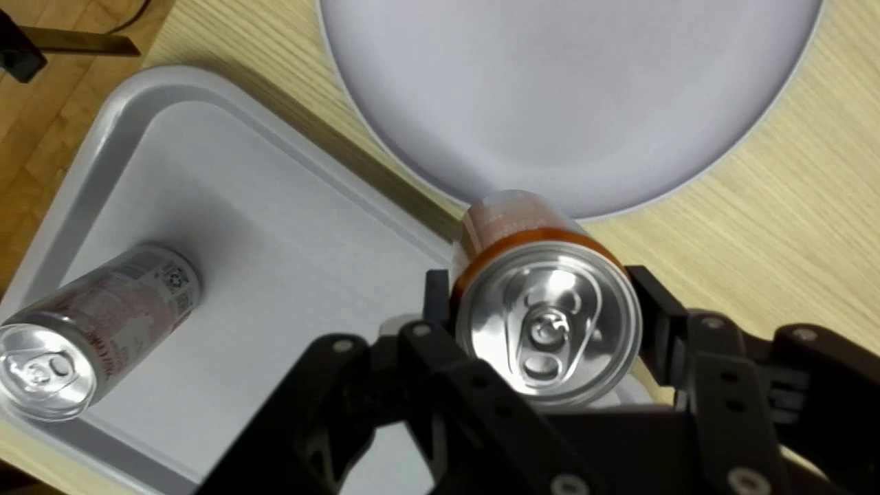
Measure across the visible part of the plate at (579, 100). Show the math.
Real span ≈ 23.1 cm
Opposite edges: (356, 109), (766, 109)
Apparent span = 766 - 356 = 410 px
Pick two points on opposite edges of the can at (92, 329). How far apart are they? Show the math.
Real span ≈ 5.5 cm
Opposite edges: (62, 287), (125, 375)
Apparent span = √((125 - 62)² + (375 - 287)²) = 108 px
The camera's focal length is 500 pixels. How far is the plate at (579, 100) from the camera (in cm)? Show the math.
Distance from the camera = focal length · real span / apparent span = 500 · 23.1 / 410 = 28.2 cm
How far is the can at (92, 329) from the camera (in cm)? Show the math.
Distance from the camera = focal length · real span / apparent span = 500 · 5.5 / 108 = 25.5 cm
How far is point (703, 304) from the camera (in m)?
0.34
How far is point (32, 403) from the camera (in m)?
0.24
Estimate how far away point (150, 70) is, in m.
0.28
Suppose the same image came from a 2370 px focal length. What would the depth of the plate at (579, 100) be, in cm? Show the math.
Distance from the camera = focal length · real span / apparent span = 2370 · 23.1 / 410 = 133.5 cm
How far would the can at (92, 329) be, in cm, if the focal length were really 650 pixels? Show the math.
Distance from the camera = focal length · real span / apparent span = 650 · 5.5 / 108 = 33.1 cm
